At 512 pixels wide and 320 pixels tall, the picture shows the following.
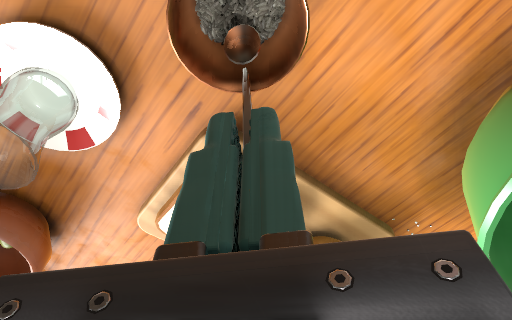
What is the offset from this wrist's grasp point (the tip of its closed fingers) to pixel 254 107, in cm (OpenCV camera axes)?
(0.3, -3.3, 12.8)

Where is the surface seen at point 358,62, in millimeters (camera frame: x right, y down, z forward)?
(77, -73, 259)

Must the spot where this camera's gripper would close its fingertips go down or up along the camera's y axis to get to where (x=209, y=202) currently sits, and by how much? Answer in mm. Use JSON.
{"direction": "down", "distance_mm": 22}

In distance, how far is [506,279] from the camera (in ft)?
0.846

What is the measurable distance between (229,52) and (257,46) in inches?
0.62

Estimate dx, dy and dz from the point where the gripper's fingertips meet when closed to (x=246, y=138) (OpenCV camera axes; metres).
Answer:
(-0.001, 0.000, 0.011)

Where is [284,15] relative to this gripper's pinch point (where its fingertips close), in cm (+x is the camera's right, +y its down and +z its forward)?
(2.2, -8.1, 6.5)

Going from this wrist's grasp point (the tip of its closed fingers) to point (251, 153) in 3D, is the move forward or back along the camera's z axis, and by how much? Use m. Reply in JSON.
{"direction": "back", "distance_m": 0.037}

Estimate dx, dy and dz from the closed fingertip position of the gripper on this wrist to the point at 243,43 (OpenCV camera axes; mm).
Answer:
(-3, -57, 44)

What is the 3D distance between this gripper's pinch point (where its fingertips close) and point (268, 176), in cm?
5.3

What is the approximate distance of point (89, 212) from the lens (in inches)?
13.83

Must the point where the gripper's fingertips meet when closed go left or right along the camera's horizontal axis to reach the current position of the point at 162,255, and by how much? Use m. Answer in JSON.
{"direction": "left", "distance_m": 0.018}

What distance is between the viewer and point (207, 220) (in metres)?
0.091

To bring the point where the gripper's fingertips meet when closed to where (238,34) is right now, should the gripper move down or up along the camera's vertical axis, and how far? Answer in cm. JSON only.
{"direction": "up", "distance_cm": 6.2}

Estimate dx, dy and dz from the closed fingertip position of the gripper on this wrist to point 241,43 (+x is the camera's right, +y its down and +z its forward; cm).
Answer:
(-0.4, -5.7, 4.4)

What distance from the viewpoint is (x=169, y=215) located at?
0.316 meters

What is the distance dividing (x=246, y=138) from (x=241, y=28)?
7.3 cm

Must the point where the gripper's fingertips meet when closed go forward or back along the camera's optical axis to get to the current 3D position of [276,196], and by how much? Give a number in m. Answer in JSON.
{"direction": "back", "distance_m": 0.059}

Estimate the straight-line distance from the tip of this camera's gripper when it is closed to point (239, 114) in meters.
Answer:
0.135

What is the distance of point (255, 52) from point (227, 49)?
0.016 meters
